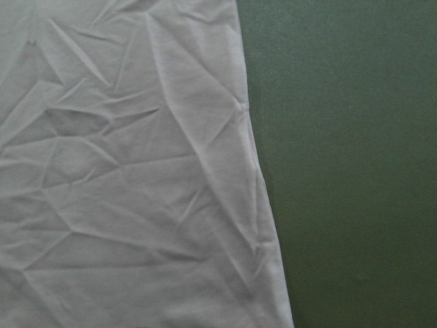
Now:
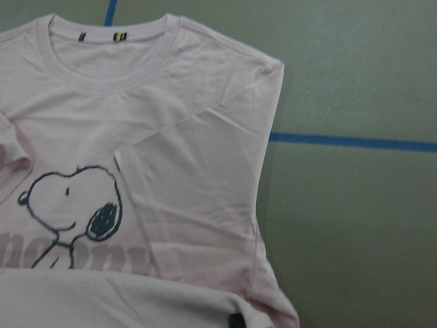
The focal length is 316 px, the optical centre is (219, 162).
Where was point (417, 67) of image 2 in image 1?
out of view
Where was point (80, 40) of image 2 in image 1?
out of view
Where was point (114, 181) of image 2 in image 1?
out of view
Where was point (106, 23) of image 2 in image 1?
out of view
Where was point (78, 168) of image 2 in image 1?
out of view
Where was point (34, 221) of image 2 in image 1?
out of view
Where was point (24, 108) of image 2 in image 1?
out of view
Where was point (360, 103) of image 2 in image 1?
out of view
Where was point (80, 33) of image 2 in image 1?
out of view
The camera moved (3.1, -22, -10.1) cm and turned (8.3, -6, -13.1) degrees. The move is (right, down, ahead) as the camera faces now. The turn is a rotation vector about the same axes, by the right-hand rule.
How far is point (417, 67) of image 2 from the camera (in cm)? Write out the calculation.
In image 1: out of view, so can't triangulate
Depth ≈ 34.0 cm
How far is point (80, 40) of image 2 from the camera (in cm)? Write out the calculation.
In image 1: out of view, so can't triangulate
Depth ≈ 39.5 cm
